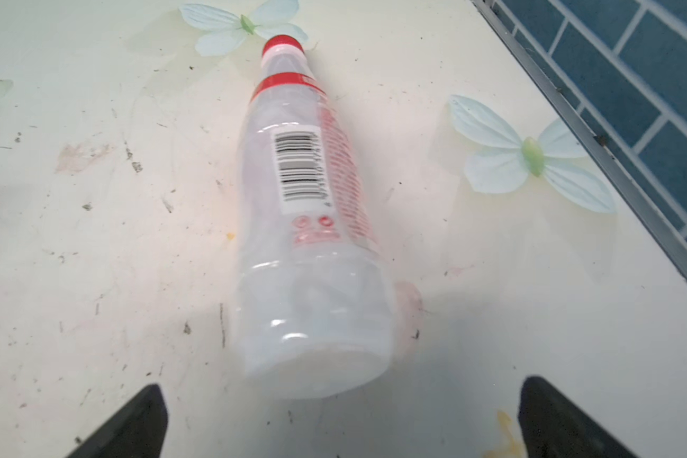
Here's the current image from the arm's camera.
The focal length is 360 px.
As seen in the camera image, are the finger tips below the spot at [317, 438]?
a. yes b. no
b
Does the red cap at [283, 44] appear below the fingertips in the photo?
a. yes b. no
b
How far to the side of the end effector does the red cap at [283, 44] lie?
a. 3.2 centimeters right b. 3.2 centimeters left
b
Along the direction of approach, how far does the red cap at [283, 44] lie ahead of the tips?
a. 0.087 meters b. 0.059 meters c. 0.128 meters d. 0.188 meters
d
